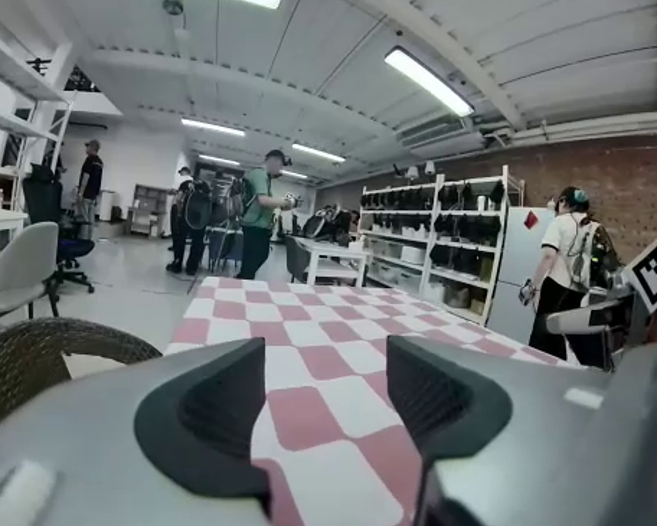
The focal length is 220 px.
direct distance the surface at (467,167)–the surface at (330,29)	2.89 metres.
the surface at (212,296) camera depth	0.46 metres.
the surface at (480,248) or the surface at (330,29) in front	The surface at (330,29).
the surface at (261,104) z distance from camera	2.98 metres.
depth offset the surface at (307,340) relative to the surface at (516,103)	-1.37 metres.
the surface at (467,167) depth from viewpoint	2.97 metres.
